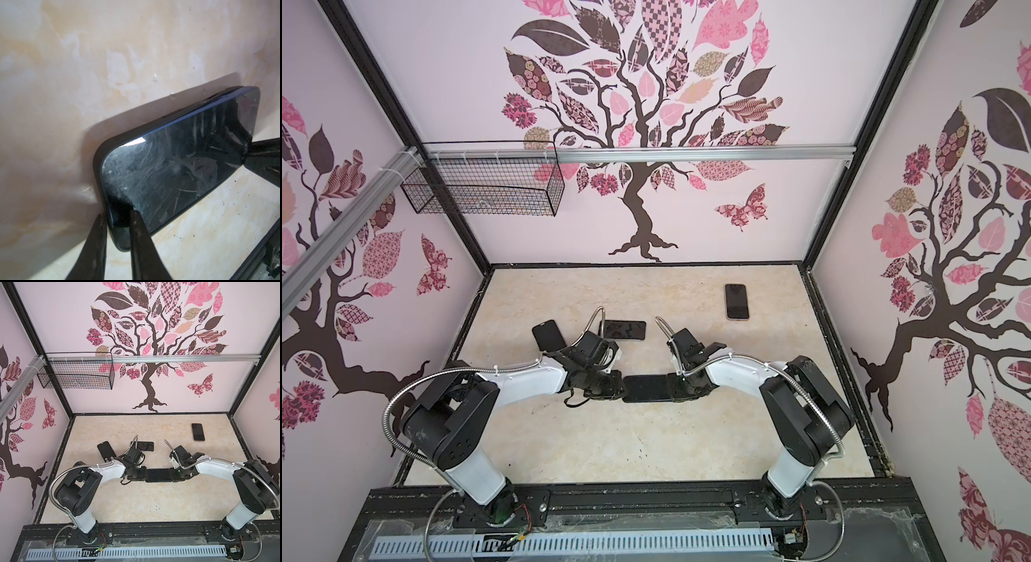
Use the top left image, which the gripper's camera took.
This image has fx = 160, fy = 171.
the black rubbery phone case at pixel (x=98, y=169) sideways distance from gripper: 9 mm to the left
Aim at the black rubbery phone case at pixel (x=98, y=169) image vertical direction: up
